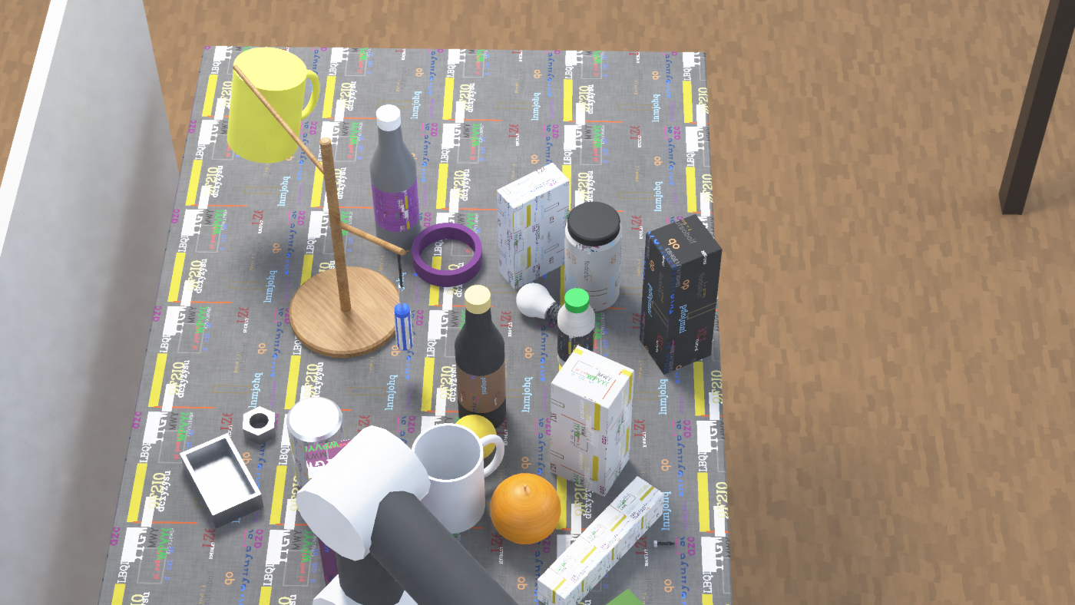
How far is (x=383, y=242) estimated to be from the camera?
2.316 metres

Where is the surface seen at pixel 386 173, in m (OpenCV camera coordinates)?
(-0.194, -0.166, 2.501)

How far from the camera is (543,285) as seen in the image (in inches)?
101.32

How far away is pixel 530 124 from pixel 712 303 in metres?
0.489

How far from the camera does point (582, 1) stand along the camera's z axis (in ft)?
14.175

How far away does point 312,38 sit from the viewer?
4.245 m

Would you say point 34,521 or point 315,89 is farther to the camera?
point 315,89

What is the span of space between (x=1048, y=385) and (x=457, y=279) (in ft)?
4.985

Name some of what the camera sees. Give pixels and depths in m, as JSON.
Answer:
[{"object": "bottle", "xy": [394, 183], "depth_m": 2.510}]

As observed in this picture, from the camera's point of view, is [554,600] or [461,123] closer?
[554,600]

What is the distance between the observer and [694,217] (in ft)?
7.775

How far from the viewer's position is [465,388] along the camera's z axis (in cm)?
236.3

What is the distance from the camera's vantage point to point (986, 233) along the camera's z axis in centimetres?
387.8

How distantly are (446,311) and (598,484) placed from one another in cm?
34.7

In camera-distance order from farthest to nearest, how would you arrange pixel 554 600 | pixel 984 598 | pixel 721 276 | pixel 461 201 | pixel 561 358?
pixel 721 276, pixel 984 598, pixel 461 201, pixel 561 358, pixel 554 600

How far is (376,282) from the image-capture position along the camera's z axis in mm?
2560

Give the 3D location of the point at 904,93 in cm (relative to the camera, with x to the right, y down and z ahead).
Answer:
(77.9, -44.4, 413.2)

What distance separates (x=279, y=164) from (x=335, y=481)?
899 millimetres
